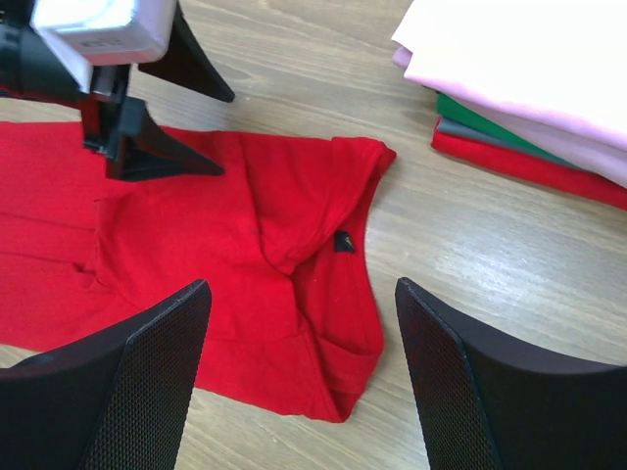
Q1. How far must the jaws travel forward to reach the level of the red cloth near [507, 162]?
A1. Approximately 12.2 cm.

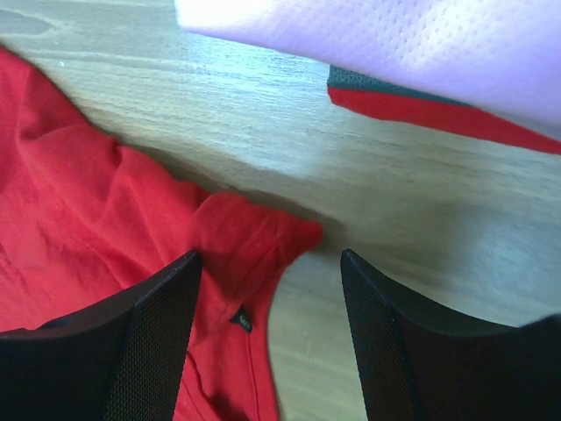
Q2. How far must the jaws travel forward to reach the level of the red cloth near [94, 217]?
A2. Approximately 4.0 cm.

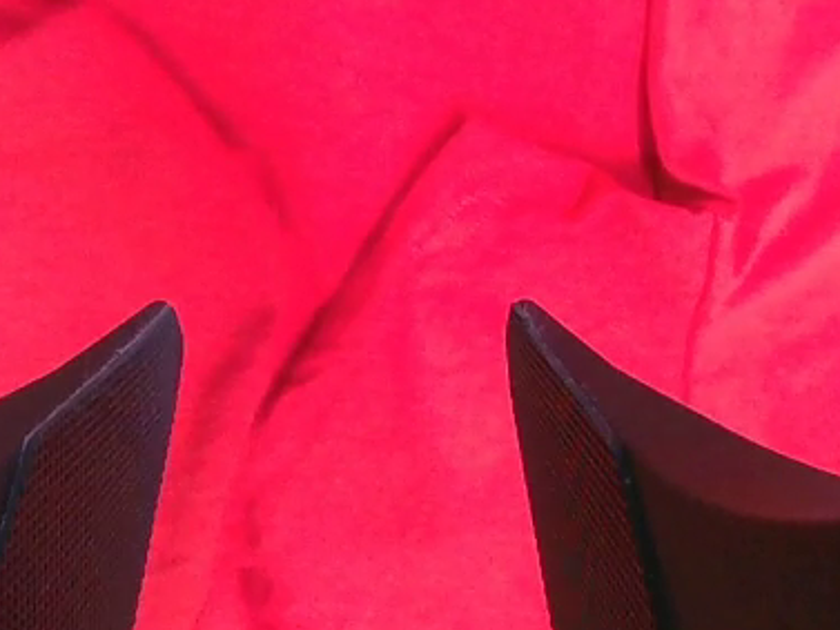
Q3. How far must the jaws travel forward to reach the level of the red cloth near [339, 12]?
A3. Approximately 8.9 cm.

